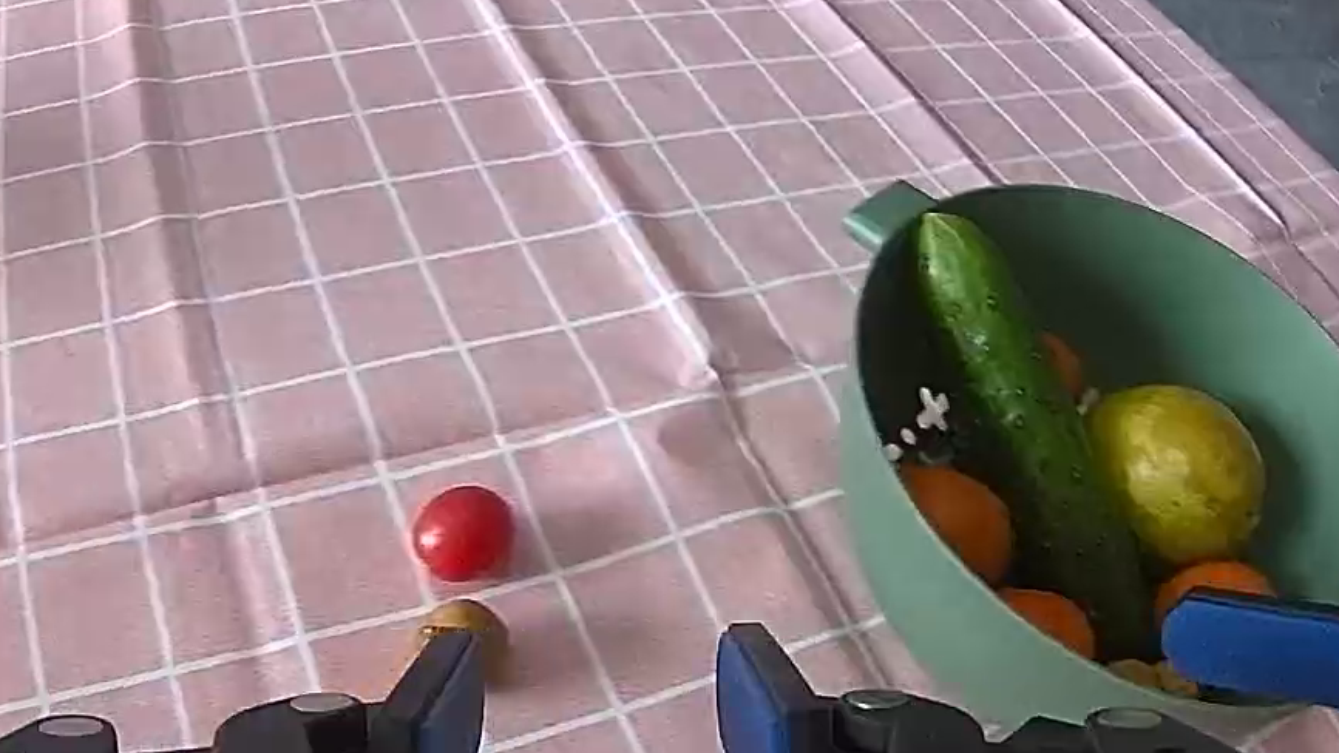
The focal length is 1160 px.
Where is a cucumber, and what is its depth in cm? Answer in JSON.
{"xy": [1077, 550], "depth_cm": 32.2}
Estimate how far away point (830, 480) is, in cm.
38.3
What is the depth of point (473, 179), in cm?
46.0
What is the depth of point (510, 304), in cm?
41.5
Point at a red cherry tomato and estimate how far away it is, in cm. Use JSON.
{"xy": [468, 530], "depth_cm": 32.7}
